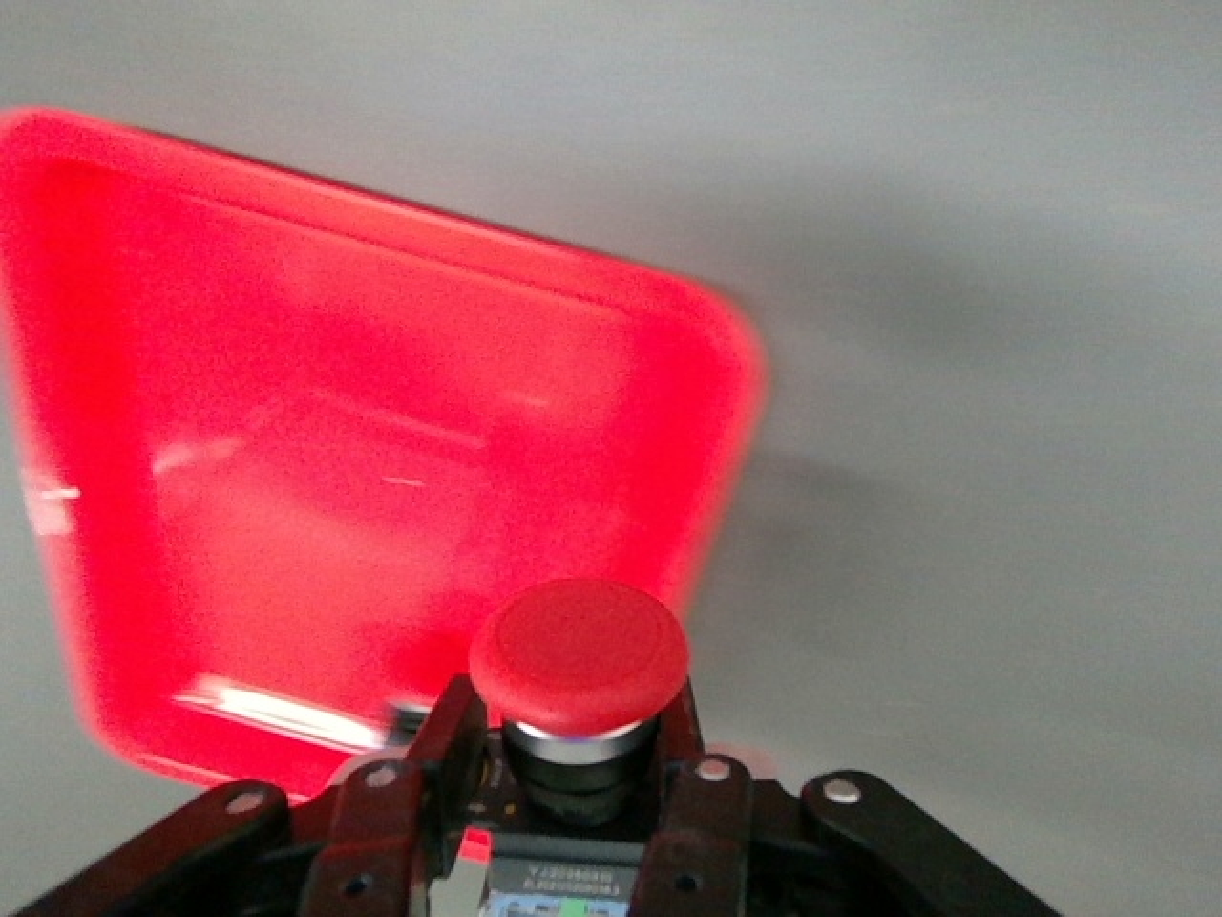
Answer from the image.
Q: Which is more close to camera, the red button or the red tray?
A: the red button
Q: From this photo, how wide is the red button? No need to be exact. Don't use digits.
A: thirty-nine millimetres
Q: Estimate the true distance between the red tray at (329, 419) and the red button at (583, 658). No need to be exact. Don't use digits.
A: two hundred sixteen millimetres
